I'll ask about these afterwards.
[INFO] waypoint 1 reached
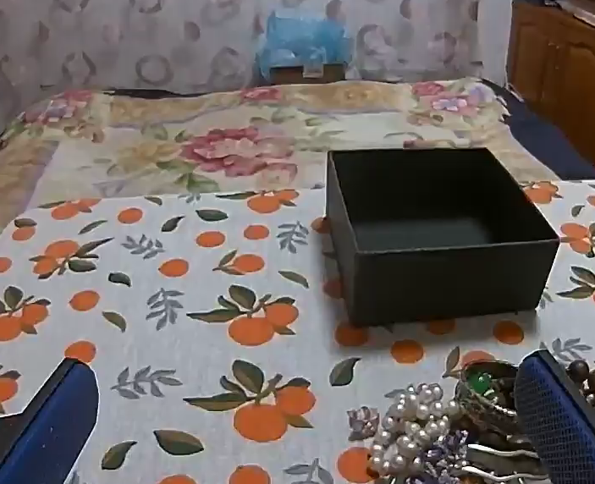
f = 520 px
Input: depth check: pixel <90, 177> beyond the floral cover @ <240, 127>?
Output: no
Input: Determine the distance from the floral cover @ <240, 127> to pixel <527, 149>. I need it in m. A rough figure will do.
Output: ~0.7 m
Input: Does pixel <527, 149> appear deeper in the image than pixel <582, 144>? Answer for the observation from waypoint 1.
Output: no
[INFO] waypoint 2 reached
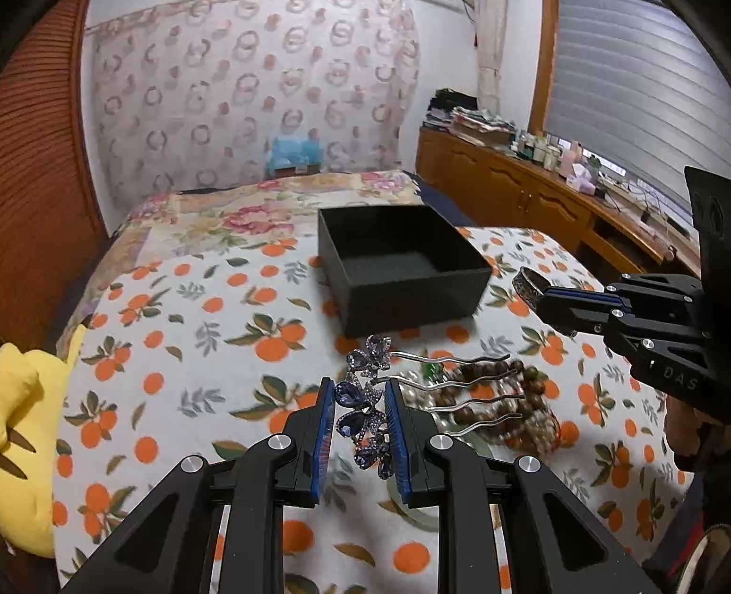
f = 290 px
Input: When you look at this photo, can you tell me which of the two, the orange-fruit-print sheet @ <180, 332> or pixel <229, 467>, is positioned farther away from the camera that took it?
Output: the orange-fruit-print sheet @ <180, 332>
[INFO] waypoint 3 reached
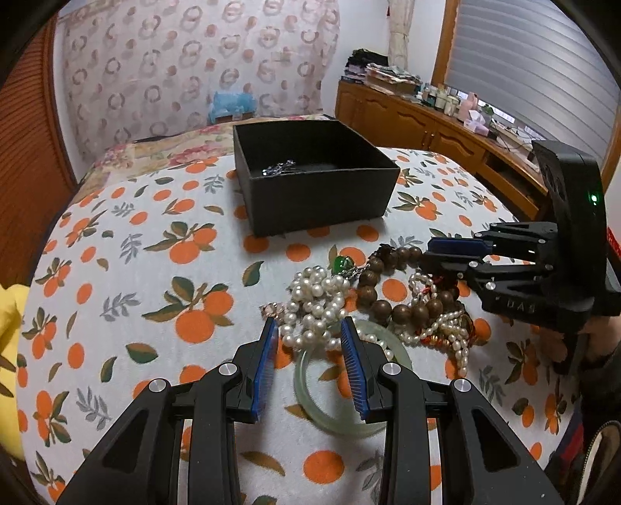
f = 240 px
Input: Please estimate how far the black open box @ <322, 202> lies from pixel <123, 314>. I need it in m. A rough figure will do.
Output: ~0.2 m
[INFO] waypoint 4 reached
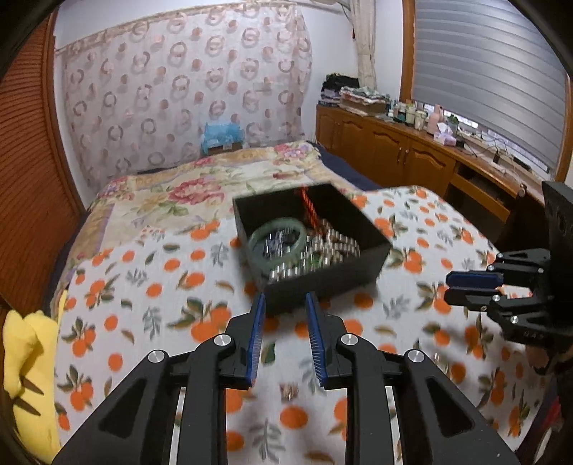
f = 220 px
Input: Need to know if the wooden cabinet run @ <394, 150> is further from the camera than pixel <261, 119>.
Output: no
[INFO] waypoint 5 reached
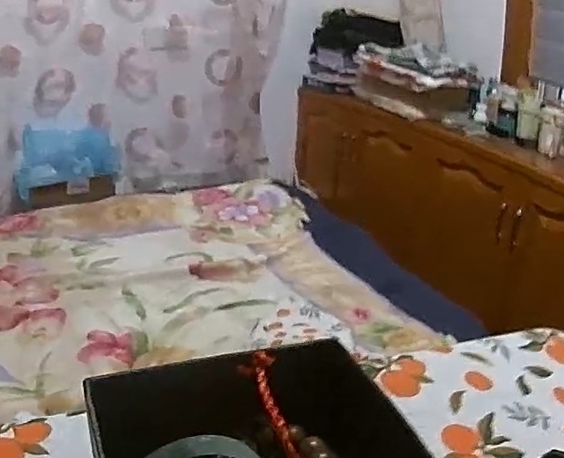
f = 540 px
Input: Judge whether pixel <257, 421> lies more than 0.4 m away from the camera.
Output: no
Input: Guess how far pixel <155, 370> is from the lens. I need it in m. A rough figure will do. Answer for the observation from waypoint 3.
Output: ~0.1 m
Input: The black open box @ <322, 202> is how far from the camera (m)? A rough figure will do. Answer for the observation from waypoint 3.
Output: ~0.2 m
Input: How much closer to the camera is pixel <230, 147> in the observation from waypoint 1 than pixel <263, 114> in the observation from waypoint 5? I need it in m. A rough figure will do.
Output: 1.1 m
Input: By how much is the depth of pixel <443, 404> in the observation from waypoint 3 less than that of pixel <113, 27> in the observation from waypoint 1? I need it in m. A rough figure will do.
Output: 1.9 m
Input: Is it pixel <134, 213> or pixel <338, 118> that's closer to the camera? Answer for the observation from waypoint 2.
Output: pixel <134, 213>
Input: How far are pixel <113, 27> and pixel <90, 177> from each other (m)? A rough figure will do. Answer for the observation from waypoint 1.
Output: ~1.2 m
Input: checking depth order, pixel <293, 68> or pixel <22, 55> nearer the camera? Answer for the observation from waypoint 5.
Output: pixel <22, 55>
